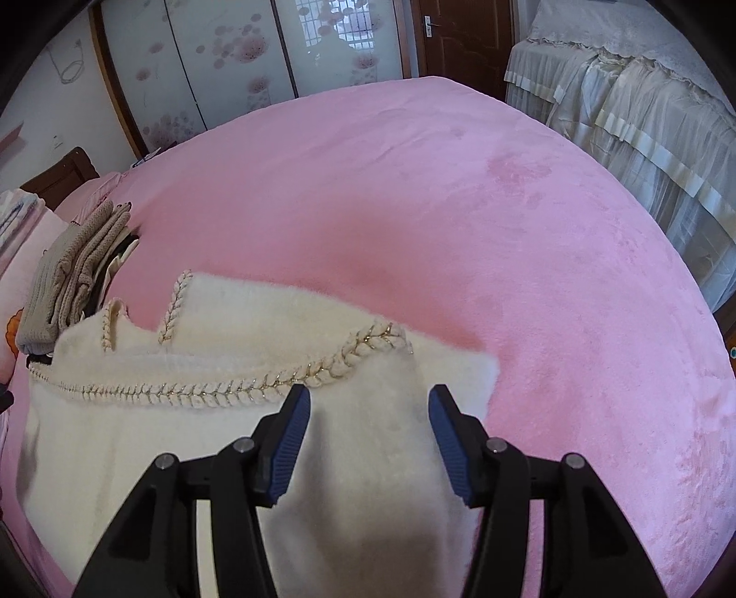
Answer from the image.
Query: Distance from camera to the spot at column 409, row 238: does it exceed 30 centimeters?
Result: no
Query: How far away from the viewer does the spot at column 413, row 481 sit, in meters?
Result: approx. 0.115 meters
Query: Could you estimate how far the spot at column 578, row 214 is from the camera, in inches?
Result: approx. 9.0 inches
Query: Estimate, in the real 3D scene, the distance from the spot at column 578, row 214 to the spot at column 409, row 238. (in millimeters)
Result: approx. 199 millimeters
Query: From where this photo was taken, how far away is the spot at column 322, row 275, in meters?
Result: approx. 0.231 meters
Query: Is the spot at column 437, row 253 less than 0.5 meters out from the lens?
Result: yes
